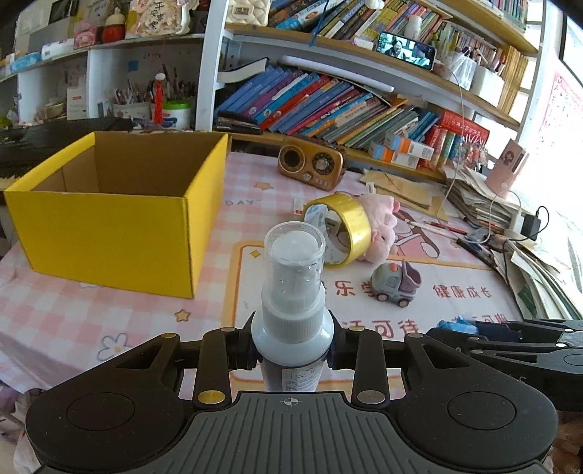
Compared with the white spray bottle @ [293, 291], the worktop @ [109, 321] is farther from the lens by 14cm.
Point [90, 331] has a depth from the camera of 21cm.
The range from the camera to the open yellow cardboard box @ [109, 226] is 21cm.
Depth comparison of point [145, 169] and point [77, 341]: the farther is point [145, 169].
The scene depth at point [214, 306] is 27cm.
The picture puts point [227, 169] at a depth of 55cm.
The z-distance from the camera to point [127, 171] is 38cm.
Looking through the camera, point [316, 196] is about 52cm away.
